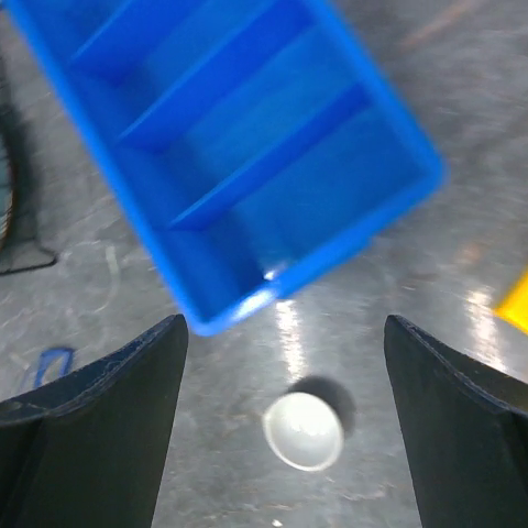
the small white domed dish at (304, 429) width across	0.066 meters
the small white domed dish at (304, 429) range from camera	0.361 meters
